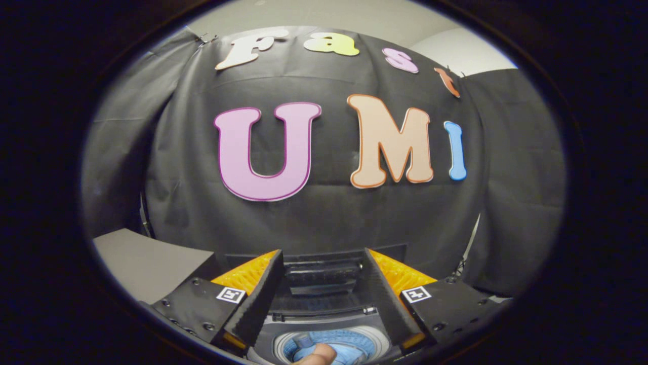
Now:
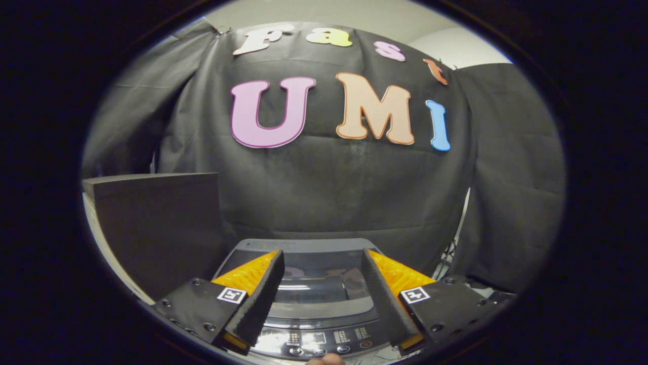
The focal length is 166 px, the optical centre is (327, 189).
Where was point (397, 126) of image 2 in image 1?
[417, 162]
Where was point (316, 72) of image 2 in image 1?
[320, 93]
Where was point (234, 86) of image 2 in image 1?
[218, 116]
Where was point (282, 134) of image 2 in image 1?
[284, 184]
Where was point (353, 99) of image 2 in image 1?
[369, 133]
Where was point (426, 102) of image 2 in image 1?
[444, 124]
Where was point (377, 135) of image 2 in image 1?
[397, 177]
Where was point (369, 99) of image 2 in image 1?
[388, 130]
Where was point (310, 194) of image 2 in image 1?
[322, 250]
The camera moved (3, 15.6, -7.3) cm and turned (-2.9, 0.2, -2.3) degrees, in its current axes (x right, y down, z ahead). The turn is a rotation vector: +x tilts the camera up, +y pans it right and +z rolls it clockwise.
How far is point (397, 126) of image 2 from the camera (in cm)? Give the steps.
Match in image 1: (417, 162)
Lens distortion: too large to triangulate
Depth by eye: about 54.3 cm
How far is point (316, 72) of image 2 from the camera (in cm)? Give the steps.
Match in image 1: (320, 93)
Lens distortion: too large to triangulate
Depth by eye: about 46.7 cm
